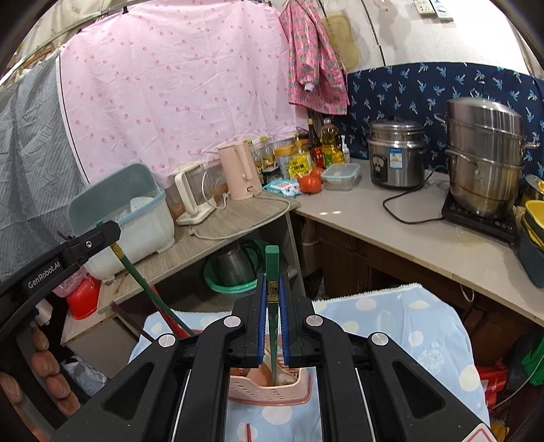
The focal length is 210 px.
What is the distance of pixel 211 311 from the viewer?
0.840 meters

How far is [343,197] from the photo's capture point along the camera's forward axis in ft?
2.519

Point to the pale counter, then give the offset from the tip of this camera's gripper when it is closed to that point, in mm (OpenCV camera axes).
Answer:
[391,231], offset (330, -31, 398)

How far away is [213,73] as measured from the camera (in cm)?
75.4

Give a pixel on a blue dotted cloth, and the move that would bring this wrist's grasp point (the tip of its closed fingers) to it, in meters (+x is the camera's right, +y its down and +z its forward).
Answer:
[391,326], offset (0.209, 0.138, 0.175)

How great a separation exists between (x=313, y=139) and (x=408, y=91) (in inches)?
21.96

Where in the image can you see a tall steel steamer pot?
(486,156)

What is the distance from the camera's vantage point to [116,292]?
510 mm

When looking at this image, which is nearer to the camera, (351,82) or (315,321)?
(315,321)

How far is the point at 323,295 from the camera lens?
1183mm

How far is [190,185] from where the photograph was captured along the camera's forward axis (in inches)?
29.92

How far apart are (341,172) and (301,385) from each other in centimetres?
77.4

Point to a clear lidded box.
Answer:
[340,176]

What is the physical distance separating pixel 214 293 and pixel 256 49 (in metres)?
1.286

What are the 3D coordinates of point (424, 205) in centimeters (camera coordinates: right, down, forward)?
(51.5, -7.9, 58.2)

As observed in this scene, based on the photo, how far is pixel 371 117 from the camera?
89.9 centimetres

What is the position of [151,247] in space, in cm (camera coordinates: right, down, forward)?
(-41.3, 6.1, 62.5)

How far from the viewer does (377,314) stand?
0.341m

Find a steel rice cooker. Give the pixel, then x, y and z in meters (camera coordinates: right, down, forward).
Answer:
(396, 152), at (0.438, -0.271, 0.625)

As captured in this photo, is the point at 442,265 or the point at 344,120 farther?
the point at 344,120

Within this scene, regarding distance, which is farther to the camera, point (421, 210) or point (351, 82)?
point (351, 82)

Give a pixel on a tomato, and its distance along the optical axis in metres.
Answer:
[310,183], 0.839 metres

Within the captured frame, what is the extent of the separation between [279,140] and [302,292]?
2.679 ft
